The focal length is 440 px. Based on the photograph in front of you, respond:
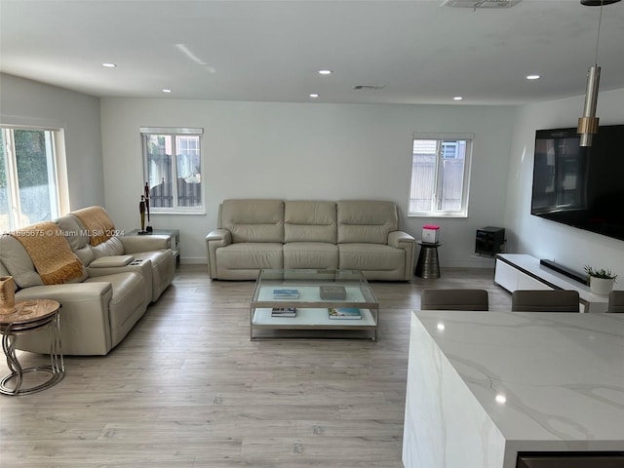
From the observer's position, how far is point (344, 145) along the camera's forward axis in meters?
6.62

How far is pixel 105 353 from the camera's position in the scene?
3730mm

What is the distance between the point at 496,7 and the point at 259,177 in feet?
16.1

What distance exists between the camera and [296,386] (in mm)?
3365

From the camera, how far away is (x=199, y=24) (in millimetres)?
2447

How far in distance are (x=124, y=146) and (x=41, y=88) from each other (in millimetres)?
1718

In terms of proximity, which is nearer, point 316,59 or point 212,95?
point 316,59

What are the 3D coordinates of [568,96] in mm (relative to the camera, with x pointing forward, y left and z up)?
(5016, -2944, 1581)

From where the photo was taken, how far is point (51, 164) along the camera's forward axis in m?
5.28

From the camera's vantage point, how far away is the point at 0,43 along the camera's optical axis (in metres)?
2.97

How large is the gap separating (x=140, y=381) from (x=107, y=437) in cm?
67

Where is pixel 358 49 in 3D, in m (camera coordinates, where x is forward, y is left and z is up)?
(2.95, -0.31, 1.25)

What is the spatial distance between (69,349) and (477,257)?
5699 millimetres

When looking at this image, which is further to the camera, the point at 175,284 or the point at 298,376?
the point at 175,284

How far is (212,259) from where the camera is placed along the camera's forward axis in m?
5.92

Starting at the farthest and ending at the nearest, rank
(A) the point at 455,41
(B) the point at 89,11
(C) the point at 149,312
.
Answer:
(C) the point at 149,312, (A) the point at 455,41, (B) the point at 89,11

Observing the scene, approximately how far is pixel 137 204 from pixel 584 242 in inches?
234

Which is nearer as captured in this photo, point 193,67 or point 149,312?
point 193,67

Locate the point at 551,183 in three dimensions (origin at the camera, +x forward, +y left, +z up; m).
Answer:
(5.21, -2.85, 0.60)

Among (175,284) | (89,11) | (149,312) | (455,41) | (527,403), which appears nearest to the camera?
(527,403)

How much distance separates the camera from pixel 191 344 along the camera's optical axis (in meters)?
4.05

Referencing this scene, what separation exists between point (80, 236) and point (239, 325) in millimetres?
1993

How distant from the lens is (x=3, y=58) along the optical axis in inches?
137
